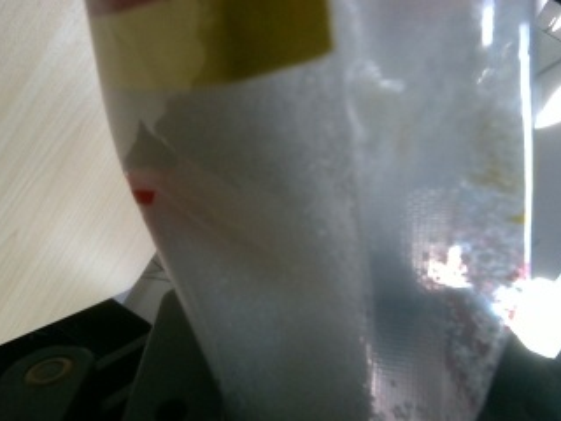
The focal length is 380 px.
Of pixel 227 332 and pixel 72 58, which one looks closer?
pixel 227 332

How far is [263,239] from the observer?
6.7 centimetres

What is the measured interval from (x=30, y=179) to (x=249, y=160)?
25.8 cm

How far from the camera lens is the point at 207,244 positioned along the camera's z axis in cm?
6.7

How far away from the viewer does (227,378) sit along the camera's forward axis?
0.199 feet

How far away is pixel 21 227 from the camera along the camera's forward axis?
11.23 inches

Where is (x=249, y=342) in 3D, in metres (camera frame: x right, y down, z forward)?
(-0.005, 0.022, 0.063)

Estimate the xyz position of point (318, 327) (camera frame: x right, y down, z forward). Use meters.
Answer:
(0.006, 0.019, 0.064)

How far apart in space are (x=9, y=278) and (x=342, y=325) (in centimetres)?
34.5

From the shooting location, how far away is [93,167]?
32.7cm

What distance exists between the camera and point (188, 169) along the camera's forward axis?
0.229 ft

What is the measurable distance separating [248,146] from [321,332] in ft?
0.115

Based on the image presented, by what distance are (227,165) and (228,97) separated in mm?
14

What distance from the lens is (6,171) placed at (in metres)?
0.237

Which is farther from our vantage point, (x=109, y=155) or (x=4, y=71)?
(x=109, y=155)

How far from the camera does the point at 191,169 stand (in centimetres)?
7.0

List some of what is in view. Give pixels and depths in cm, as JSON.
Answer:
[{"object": "bag", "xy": [316, 228], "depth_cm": 6.8}]

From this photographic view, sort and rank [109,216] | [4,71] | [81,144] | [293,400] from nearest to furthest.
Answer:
[293,400]
[4,71]
[81,144]
[109,216]
